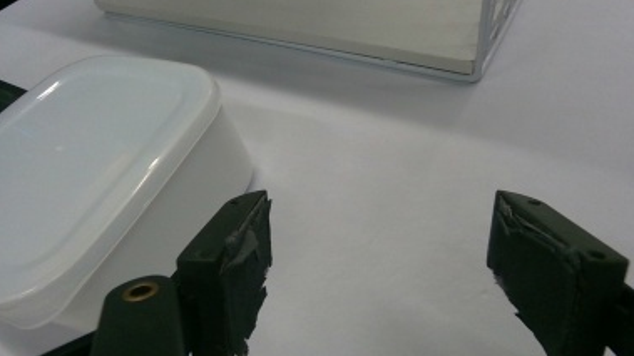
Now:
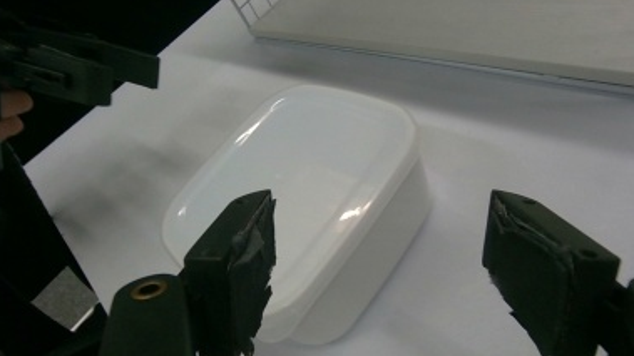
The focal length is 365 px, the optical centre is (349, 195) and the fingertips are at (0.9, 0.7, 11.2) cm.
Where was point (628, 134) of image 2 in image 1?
[447, 114]
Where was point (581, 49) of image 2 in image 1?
[412, 36]
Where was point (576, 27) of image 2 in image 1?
[410, 18]
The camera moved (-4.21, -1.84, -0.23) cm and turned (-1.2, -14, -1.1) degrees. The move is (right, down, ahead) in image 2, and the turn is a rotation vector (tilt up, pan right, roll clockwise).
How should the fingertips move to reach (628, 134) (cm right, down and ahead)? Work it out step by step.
Same point in image 1: (447, 114)
Lens distortion: small
Corrected for the turn = (447, 114) rotated by (1.2, 14, 1.1) degrees = (554, 100)
Shift in x = 554 - 628 = -74 px
Pixels from centre = 554 - 349 = 205 px
Depth = (focal length * move right - pixels from centre * move ahead) / shift = (365 * (-4.21) - 205 * (-0.23)) / (-74) = (-1536.65 - (-47.15)) / (-74) = -1489.5 / (-74) = 20.1 cm
Right of the camera ~ 15.6 cm
Down from the camera ~ -3.4 cm
From the fingertips = (right, down, depth) - fingertips = (15.6, -3.4, 20.1) - (0.9, 0.7, 11.2) = (14.7, -4.1, 8.9) cm
Between the fingers? no
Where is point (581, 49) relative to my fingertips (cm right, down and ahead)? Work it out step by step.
Same point in image 1: (412, 36)
Lens distortion: small
Corrected for the turn = (412, 36) rotated by (1.2, 14, 1.1) degrees = (515, 16)
Shift in x = 515 - 581 = -66 px
Pixels from centre = 515 - 349 = 166 px
Depth = (focal length * move right - pixels from centre * move ahead) / shift = (365 * (-4.21) - 166 * (-0.23)) / (-66) = (-1536.65 - (-38.18)) / (-66) = -1498.47 / (-66) = 22.7 cm
Right of the camera ~ 14.6 cm
Down from the camera ~ -9.2 cm
From the fingertips = (right, down, depth) - fingertips = (14.6, -9.2, 22.7) - (0.9, 0.7, 11.2) = (13.7, -9.9, 11.5) cm
Between the fingers? no
